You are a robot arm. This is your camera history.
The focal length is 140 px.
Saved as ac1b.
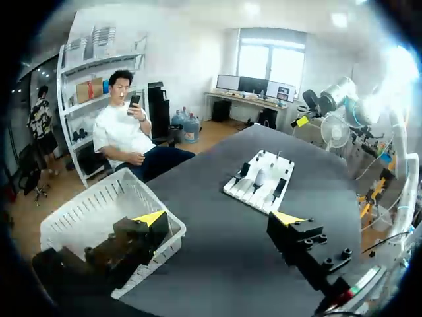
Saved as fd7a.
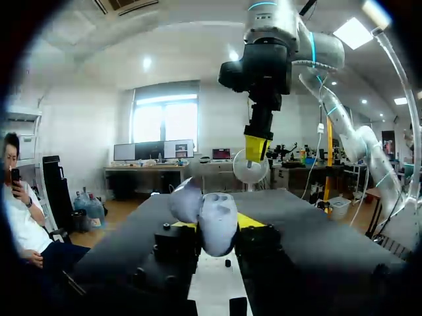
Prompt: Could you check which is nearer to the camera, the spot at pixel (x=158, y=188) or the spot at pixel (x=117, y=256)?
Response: the spot at pixel (x=117, y=256)

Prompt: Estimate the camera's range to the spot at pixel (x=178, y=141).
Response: ~2.449 meters

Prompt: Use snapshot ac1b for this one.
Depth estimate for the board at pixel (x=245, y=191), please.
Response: ~0.365 meters

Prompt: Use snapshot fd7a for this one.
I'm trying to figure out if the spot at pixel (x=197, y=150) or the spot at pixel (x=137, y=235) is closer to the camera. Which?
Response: the spot at pixel (x=137, y=235)

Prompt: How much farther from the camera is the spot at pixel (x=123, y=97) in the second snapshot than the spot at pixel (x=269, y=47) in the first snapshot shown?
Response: 0.436 meters

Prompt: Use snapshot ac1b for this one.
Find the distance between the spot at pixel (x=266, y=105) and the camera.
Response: ~2.061 meters

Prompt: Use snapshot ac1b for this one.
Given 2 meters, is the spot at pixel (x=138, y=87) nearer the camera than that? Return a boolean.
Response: true

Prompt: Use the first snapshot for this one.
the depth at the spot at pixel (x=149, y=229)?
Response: ~0.072 meters

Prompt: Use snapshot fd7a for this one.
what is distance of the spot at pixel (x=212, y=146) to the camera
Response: ~2.719 meters

